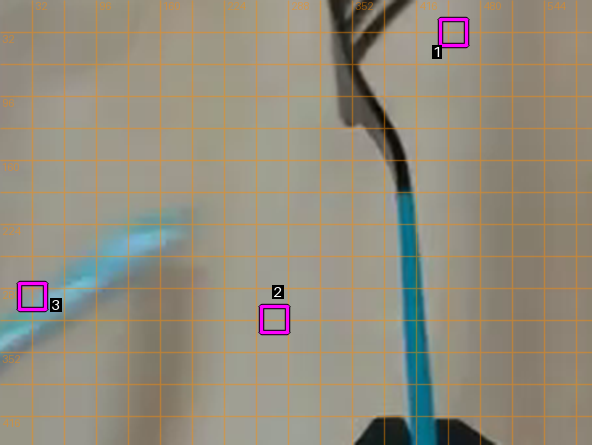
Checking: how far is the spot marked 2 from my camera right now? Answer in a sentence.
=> The spot marked 2 has a depth from the camera of 30.5 centimeters.
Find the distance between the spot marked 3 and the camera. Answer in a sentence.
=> The spot marked 3 has a depth from the camera of 35.3 centimeters.
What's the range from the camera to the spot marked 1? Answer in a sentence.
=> The spot marked 1 has a depth from the camera of 33.1 centimeters.
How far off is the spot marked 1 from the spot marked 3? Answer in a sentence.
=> The estimated distance from the spot marked 1 to the spot marked 3 is 19.8 centimeters.
